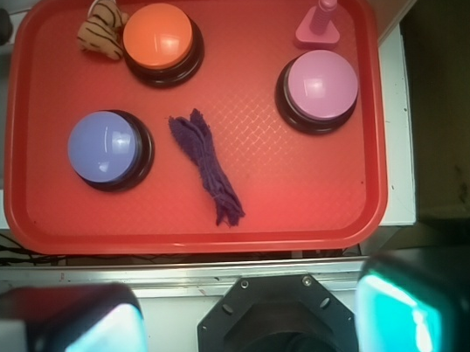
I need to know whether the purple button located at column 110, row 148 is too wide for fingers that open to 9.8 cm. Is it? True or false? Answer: false
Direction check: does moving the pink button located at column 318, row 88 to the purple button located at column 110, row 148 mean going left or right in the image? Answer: left
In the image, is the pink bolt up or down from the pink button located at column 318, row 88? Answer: up
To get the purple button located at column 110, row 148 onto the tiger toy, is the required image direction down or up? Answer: up
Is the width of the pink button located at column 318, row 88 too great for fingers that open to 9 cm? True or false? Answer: false
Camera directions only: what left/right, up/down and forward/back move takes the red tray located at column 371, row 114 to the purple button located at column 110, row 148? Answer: 25.4 cm to the left / 4.0 cm down / 2.9 cm back
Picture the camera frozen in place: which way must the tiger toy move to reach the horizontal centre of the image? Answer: right
